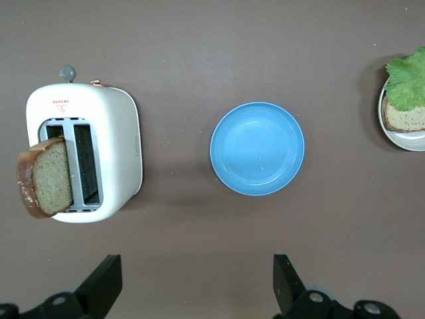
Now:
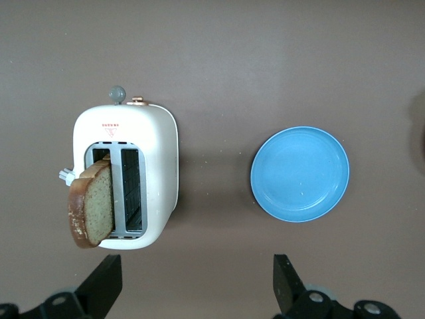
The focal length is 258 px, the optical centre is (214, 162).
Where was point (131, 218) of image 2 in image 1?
[92, 194]
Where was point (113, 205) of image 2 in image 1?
[70, 179]
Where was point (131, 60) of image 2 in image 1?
[89, 46]
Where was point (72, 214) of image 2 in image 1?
[21, 182]
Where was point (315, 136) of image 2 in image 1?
[270, 111]
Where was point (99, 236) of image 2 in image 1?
[54, 207]
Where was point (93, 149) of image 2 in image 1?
[47, 127]
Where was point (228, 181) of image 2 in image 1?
[190, 160]
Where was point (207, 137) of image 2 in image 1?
[167, 117]
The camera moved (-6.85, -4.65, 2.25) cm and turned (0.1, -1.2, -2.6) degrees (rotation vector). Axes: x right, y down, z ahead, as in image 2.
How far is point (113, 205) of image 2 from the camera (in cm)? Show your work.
Match in image 1: (70, 179)
Lens distortion: small
Without the rotation = (70, 179) rotated by (-0.1, 1.2, 2.6) degrees = (76, 173)
Shift in x = 76 - 113 = -37 px
Pixels from centre = 76 - 214 = -138 px
Depth = (focal length × move right - pixels from centre × move ahead) / shift = (258 × (-6.85) - (-138) × 2.25) / (-37) = (-1767.3 - (-310.5)) / (-37) = -1456.8 / (-37) = 39.4 cm
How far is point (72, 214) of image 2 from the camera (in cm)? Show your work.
Match in image 1: (21, 182)
Lens distortion: small
Without the rotation = (21, 182) rotated by (-0.1, 1.2, 2.6) degrees = (29, 174)
Shift in x = 29 - 72 = -43 px
Pixels from centre = 29 - 214 = -185 px
Depth = (focal length × move right - pixels from centre × move ahead) / shift = (258 × (-6.85) - (-185) × 2.25) / (-43) = (-1767.3 - (-416.25)) / (-43) = -1351.05 / (-43) = 31.4 cm
